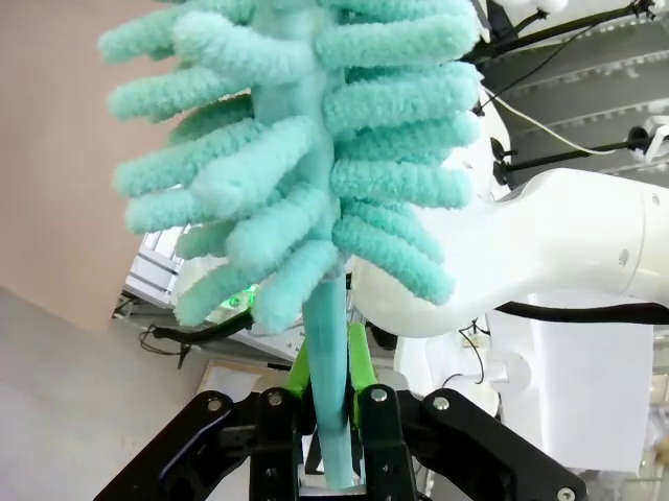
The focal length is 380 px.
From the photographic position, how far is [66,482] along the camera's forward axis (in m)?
0.952

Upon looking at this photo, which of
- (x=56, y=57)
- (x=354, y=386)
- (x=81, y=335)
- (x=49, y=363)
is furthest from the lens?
(x=81, y=335)

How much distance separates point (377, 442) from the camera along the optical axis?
0.292ft

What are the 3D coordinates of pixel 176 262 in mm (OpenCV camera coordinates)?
(-232, 9, 519)

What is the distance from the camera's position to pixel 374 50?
0.218 ft

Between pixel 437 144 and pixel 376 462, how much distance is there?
0.249 feet

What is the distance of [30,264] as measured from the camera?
260mm

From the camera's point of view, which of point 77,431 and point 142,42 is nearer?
point 142,42

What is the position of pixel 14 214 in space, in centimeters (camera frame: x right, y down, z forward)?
(-28.7, -3.7, 24.9)

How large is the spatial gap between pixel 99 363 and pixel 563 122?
353.9cm

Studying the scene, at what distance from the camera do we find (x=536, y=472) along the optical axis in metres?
0.076

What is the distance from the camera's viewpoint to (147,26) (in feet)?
0.209

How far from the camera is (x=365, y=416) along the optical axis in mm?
98

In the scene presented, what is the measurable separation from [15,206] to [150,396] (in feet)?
4.163

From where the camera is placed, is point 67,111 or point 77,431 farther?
point 77,431

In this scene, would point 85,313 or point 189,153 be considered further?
point 85,313

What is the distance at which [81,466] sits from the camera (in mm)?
1016

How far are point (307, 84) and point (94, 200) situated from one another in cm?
32.9

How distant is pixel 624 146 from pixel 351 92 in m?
1.521

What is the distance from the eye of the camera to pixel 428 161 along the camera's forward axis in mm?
84

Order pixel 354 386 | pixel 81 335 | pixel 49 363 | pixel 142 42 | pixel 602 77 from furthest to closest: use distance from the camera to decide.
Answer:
pixel 602 77
pixel 81 335
pixel 49 363
pixel 354 386
pixel 142 42

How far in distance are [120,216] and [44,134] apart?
118 mm

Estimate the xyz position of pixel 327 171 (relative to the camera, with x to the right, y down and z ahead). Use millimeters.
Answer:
(-2, -19, 82)
